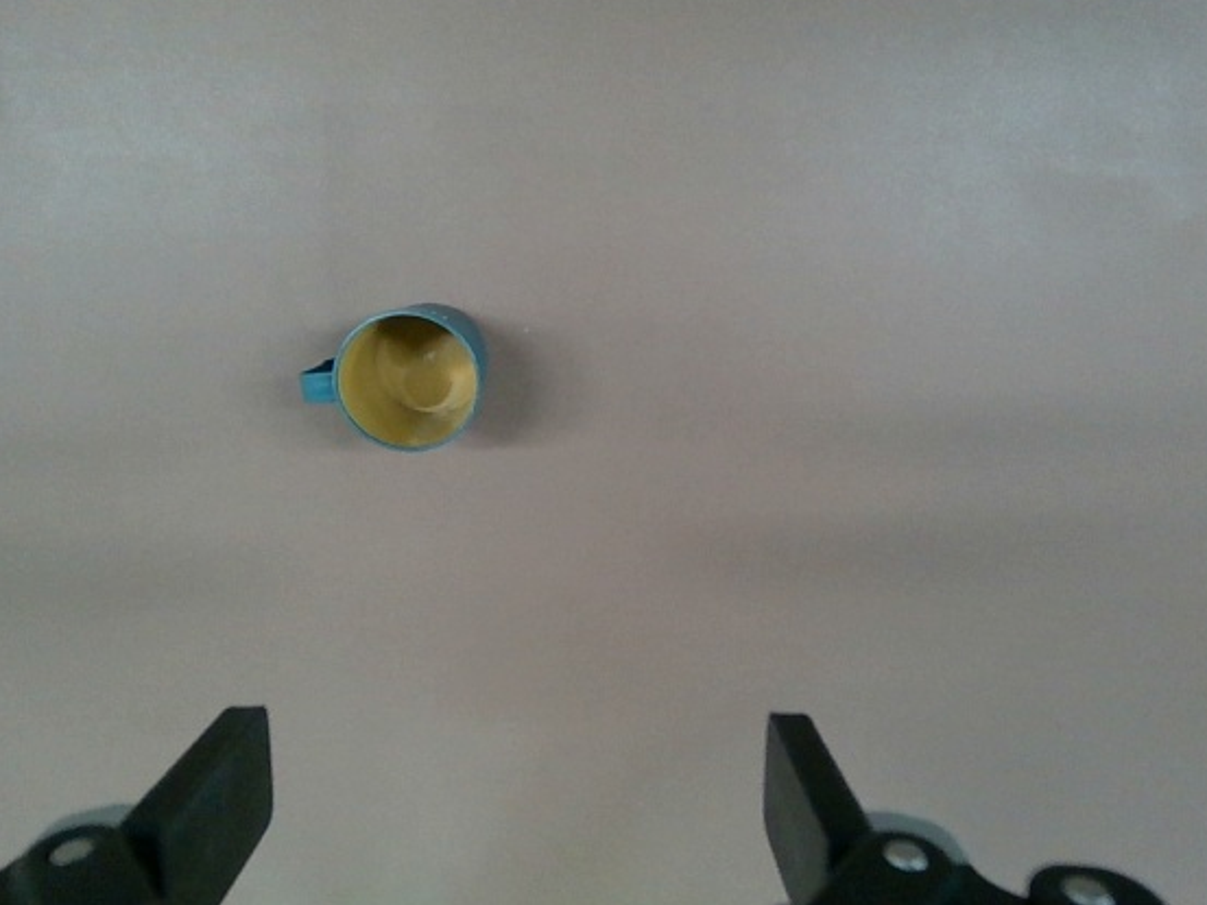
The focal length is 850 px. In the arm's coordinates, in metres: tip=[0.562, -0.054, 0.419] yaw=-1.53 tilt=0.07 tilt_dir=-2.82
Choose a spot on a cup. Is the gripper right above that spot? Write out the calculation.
Cup: at (404, 378)
Spot straight below the gripper: (546, 398)
Error right in the picture ≈ -0.094 m
Error up in the picture ≈ 0.017 m
Picture right, in the arm's axes = (cos(yaw), sin(yaw)) = (cos(-1.53), sin(-1.53)) = (0.041, -0.999)
Picture up, in the arm's axes = (-sin(yaw), cos(yaw)) = (0.999, 0.041)
Move = error right × picture right + error up × picture up = -0.094 × (0.041, -0.999) + 0.017 × (0.999, 0.041) = (0.013, 0.095) m
Goal = tip + move = (0.562, -0.054) + (0.013, 0.095) = (0.575, 0.041) m
Length of the move = √(0.013² + 0.095²) = 0.096 m
Lined up (within 0.02 m)? 0.096 ≥ 0.02, so no
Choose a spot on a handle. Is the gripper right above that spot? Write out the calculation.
Handle: at (317, 382)
Spot straight below the gripper: (546, 398)
Error right in the picture ≈ -0.131 m
Error up in the picture ≈ 0.025 m
Picture right, in the arm's axes = (cos(yaw), sin(yaw)) = (cos(-1.53), sin(-1.53)) = (0.041, -0.999)
Picture up, in the arm's axes = (-sin(yaw), cos(yaw)) = (0.999, 0.041)
Move = error right × picture right + error up × picture up = -0.131 × (0.041, -0.999) + 0.025 × (0.999, 0.041) = (0.020, 0.132) m
Goal = tip + move = (0.562, -0.054) + (0.020, 0.132) = (0.582, 0.078) m
Length of the move = √(0.020² + 0.132²) = 0.134 m
Lined up (within 0.02 m)? 0.134 ≥ 0.02, so no
